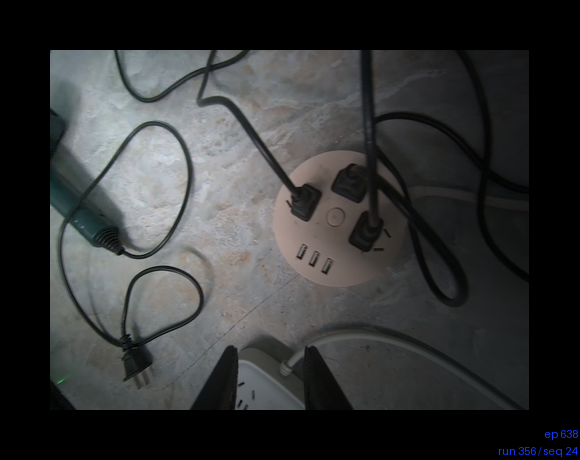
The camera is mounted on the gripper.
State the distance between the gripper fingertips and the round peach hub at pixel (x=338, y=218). Close to 12.2 centimetres.
